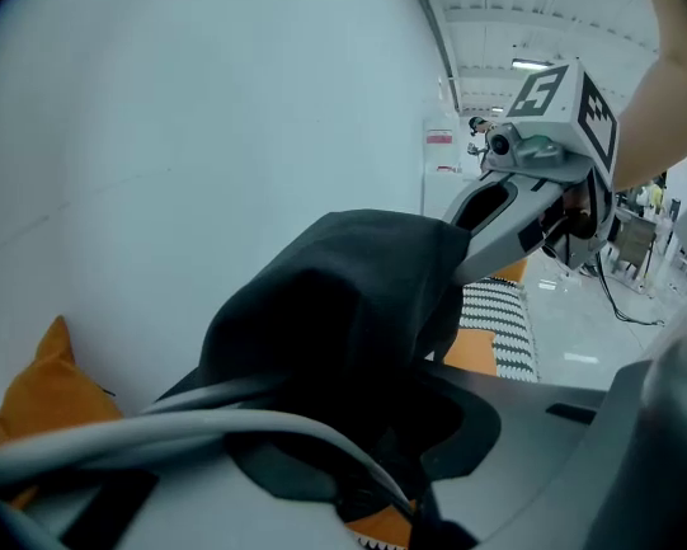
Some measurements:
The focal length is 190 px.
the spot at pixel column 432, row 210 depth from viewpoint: 1.354 metres.
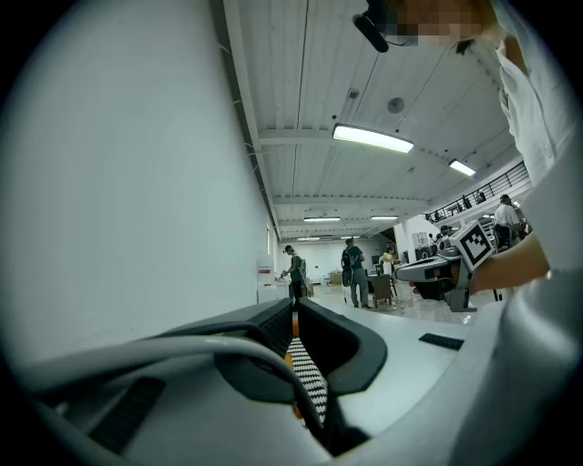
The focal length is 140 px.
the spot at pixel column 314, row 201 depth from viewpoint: 3.359 metres.
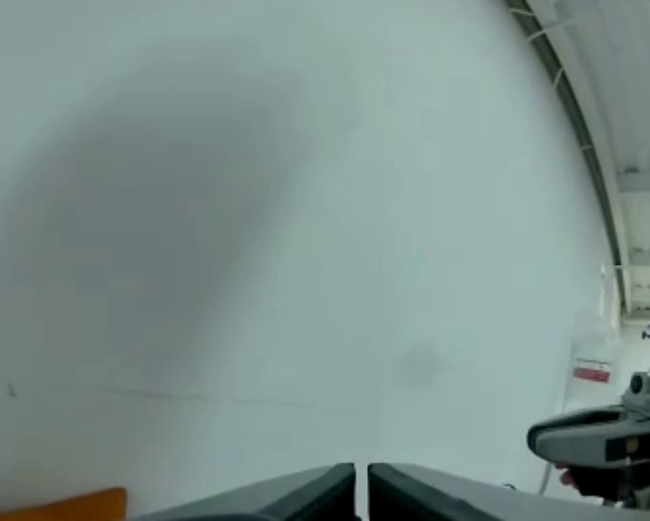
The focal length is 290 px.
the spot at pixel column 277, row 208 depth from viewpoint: 0.369 metres.
